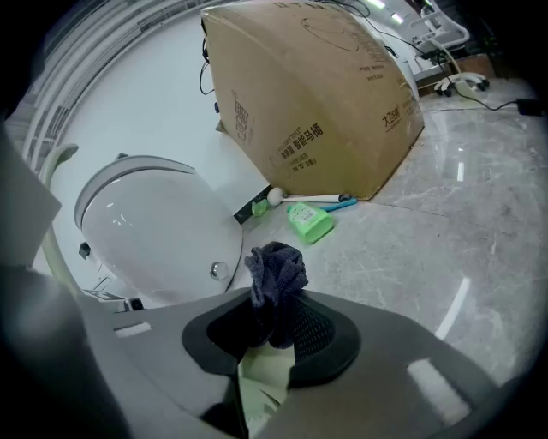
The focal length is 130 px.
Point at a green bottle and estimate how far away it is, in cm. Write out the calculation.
Location: (312, 223)
Endpoints: (295, 230), (321, 209)
Size in pixels = sqrt((321 - 295)^2 + (230 - 209)^2) = 33 px
Physical size: about 7.5 cm
Distance = focal length * physical size / size in pixels = 130 * 7.5 / 33 = 29.5 cm
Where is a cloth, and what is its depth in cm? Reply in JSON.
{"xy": [276, 266], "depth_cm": 10.0}
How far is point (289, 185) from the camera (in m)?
0.619
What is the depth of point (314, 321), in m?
0.065
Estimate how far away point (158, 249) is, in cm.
24.9
